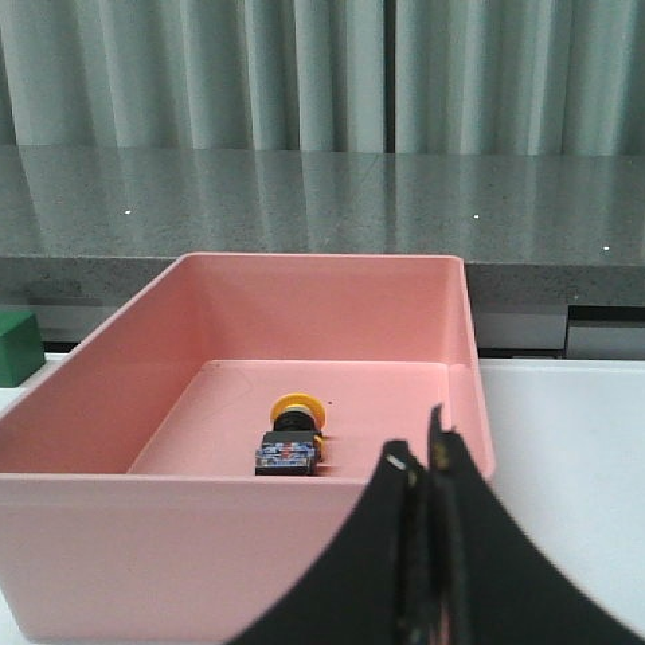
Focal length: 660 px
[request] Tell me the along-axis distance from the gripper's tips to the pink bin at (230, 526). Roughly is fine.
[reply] 14 cm
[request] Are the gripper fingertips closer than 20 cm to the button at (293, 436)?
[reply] nope
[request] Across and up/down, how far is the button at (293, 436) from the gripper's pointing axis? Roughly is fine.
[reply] left by 8 cm, then down by 16 cm
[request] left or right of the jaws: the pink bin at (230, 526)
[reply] left
